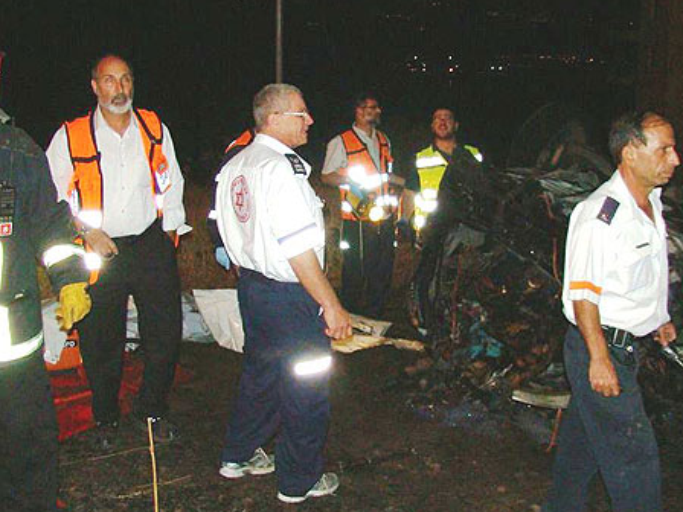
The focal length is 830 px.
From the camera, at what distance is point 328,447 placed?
15.5 feet

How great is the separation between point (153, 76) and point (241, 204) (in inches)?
577

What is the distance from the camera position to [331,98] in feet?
68.8

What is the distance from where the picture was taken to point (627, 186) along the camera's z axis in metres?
3.23

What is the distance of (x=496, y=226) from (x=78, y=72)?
39.2 feet

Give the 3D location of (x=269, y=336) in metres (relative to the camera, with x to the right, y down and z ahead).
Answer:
(-0.34, 0.37, 3.93)

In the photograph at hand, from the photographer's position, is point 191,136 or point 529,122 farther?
point 191,136

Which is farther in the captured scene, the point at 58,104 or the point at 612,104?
the point at 58,104

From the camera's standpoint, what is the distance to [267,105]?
3896mm

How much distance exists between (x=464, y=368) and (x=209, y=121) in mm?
13537

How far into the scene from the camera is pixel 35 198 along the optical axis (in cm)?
349

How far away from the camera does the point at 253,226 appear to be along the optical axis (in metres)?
3.77

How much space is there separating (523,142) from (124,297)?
302cm

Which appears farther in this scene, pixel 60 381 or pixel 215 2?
pixel 215 2

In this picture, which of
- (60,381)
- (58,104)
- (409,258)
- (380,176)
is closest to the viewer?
(60,381)

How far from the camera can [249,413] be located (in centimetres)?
420

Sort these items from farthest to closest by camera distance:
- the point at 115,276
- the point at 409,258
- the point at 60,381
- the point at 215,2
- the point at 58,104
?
the point at 215,2
the point at 58,104
the point at 409,258
the point at 60,381
the point at 115,276

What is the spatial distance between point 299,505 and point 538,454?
1393 millimetres

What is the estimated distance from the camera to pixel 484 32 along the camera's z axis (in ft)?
59.1

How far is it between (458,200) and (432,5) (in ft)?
48.5

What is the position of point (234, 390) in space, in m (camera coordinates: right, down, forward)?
(-0.72, 0.90, 5.64)

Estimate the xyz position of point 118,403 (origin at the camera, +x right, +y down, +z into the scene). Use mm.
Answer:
(-1282, 844, 4861)

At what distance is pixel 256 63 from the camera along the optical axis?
62.6 ft
